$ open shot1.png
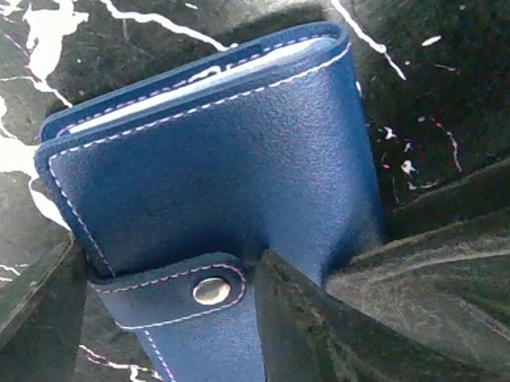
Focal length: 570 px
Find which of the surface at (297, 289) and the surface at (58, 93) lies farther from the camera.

The surface at (58, 93).

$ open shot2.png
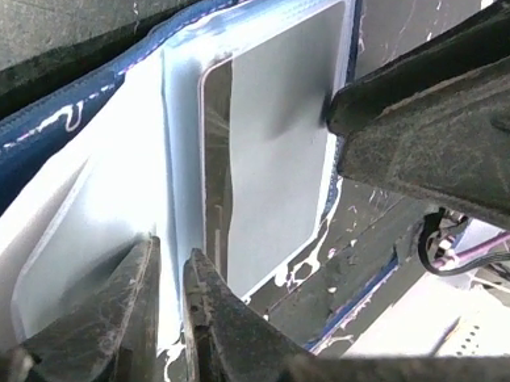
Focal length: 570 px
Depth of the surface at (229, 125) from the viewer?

Roughly 14.8 cm.

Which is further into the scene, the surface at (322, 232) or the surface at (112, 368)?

The surface at (322, 232).

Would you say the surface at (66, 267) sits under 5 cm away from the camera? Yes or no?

No.

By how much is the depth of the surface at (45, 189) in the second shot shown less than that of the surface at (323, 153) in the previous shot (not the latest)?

2.9 cm.

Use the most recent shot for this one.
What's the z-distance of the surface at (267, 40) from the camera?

Roughly 14.7 cm.

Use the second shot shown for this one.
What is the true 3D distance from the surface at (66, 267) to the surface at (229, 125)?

Roughly 5.8 cm.

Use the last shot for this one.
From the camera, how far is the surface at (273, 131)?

Roughly 16.9 cm.

